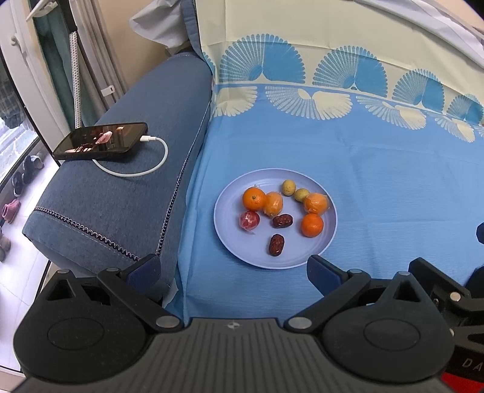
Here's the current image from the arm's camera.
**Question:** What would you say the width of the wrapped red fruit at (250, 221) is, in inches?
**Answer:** 1.3 in

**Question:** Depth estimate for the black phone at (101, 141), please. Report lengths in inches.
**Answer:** 11.3 in

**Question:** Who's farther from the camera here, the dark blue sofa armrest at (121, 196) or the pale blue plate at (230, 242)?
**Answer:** the pale blue plate

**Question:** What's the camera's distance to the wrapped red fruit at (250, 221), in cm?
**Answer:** 34.9 cm

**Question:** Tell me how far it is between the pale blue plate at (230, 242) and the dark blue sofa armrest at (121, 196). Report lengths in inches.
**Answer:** 6.9 in

